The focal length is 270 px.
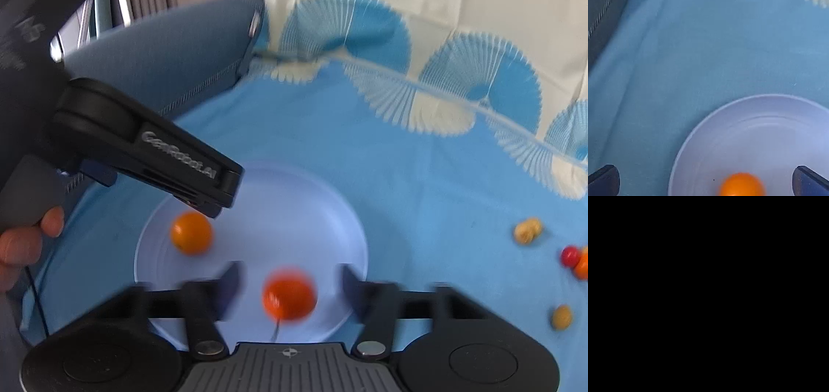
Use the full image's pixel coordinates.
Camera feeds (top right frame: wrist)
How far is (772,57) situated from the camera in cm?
30.5

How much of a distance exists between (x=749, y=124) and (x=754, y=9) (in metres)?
0.17

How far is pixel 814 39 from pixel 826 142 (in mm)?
147

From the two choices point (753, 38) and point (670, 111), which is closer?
point (670, 111)

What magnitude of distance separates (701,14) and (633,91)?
136mm

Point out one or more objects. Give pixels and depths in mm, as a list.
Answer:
- orange [742, 195]: 197 mm

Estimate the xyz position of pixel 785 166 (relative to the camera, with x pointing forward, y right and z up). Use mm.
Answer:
(233, 71, -62)

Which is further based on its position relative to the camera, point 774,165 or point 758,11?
point 758,11

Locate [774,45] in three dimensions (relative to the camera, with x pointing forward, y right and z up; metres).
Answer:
(0.314, 0.080, 0.064)

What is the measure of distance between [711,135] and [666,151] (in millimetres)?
46

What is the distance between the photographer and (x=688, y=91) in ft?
0.91

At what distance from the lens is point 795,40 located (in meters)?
0.32

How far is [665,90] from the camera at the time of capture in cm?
27.7

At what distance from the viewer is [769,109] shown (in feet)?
0.82

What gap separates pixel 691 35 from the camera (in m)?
0.32

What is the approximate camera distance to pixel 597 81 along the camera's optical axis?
0.27 metres

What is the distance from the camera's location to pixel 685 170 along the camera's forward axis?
21.4cm

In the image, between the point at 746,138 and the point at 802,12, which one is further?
the point at 802,12
